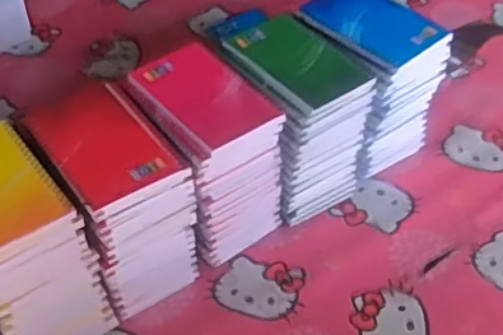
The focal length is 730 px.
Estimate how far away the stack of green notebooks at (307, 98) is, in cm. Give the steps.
Endpoints: (278, 15), (347, 198)
Real size ≈ 19.8 cm
Size in pixels = sqrt((347 - 278)^2 + (198 - 15)^2) = 196 px
Depth = focal length * real size / size in pixels = 730 * 19.8 / 196 = 73.7 cm
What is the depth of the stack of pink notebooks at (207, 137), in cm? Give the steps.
Endpoints: (178, 48), (264, 237)
Real size ≈ 20.1 cm
Size in pixels = sqrt((264 - 178)^2 + (237 - 48)^2) = 208 px
Depth = focal length * real size / size in pixels = 730 * 20.1 / 208 = 70.5 cm
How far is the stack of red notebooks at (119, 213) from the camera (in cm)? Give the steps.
Endpoints: (76, 92), (179, 291)
Real size ≈ 20.4 cm
Size in pixels = sqrt((179 - 76)^2 + (291 - 92)^2) = 224 px
Depth = focal length * real size / size in pixels = 730 * 20.4 / 224 = 66.5 cm
